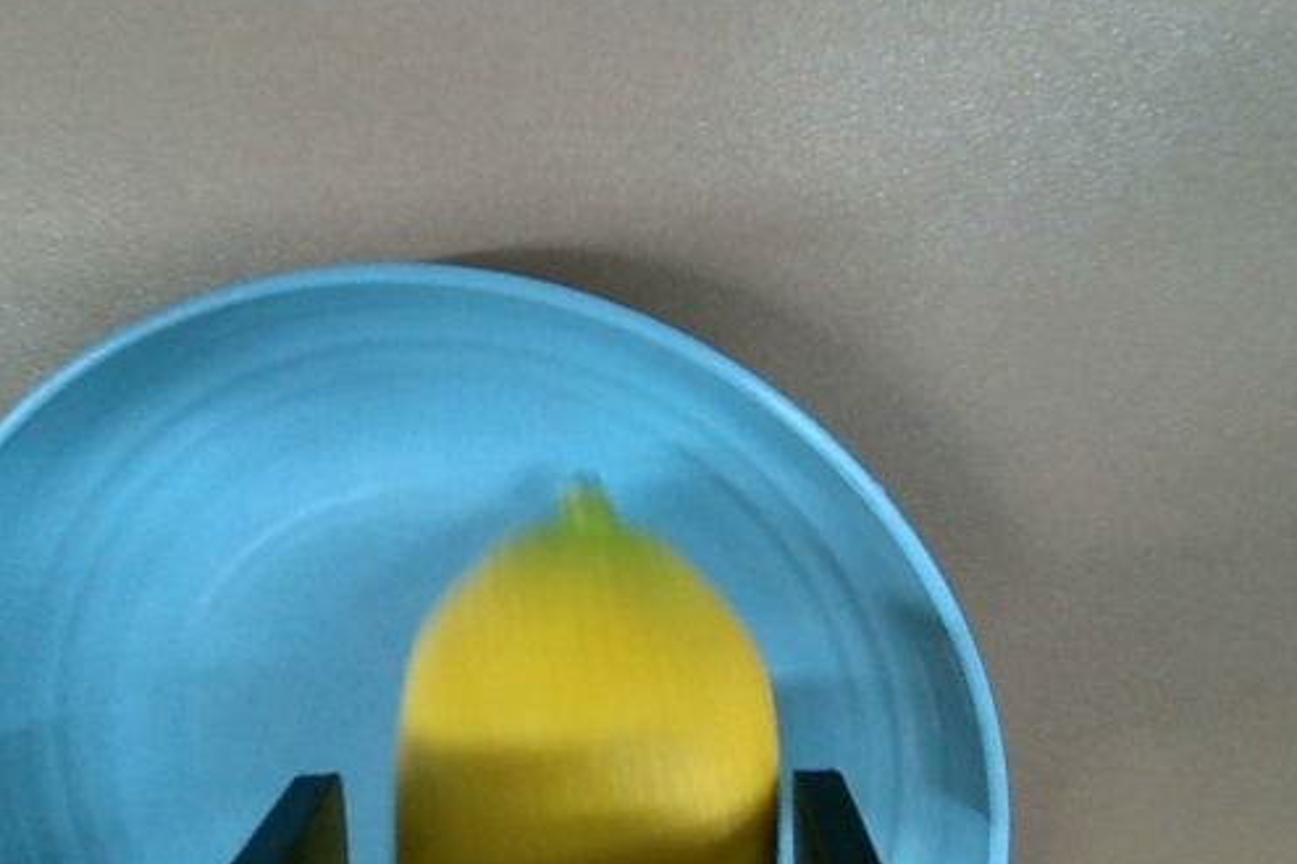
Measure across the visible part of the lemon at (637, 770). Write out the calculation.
Actual size: about 5.6 cm
Edges: (397, 770), (778, 770)
Apparent size = 778 - 397 = 381 px
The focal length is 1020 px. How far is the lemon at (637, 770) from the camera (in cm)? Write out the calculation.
Depth = focal length * actual size / apparent size = 1020 * 5.6 / 381 = 15.0 cm
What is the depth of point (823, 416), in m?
0.183
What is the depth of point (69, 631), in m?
0.187
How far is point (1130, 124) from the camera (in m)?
0.169
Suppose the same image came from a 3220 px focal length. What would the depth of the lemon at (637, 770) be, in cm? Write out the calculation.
Depth = focal length * actual size / apparent size = 3220 * 5.6 / 381 = 47.3 cm
